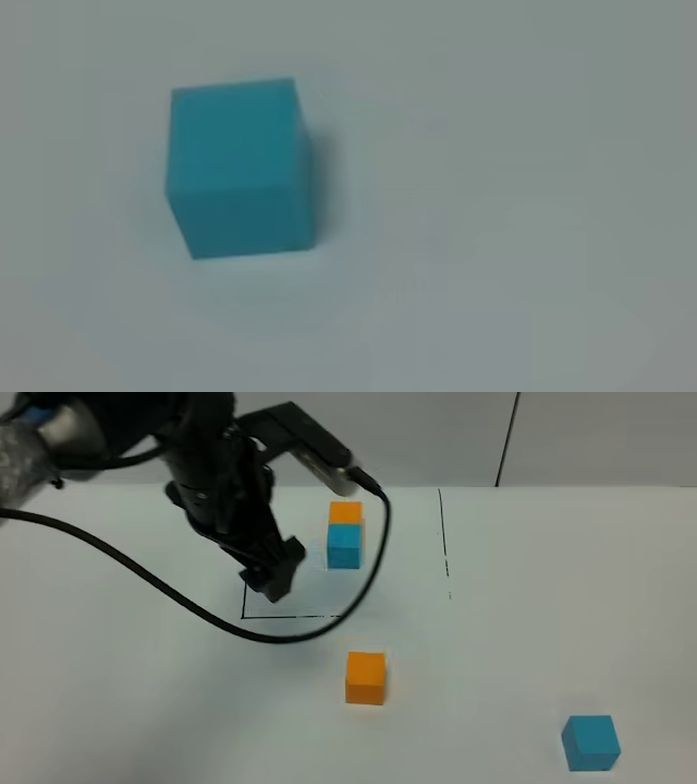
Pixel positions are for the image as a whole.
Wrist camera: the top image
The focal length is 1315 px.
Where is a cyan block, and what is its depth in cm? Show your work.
Position in the image: (241, 165)
Endpoints: (232, 82), (247, 257)
Apparent span = sqrt((247 - 232)^2 + (257 - 82)^2) = 176 px
True span ≈ 5.5 cm
Distance from the camera = focal length * true span / apparent span = 1315 * 5.5 / 176 = 41.1 cm
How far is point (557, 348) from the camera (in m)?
0.384
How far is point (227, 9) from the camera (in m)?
0.482
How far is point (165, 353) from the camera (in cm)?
39.6
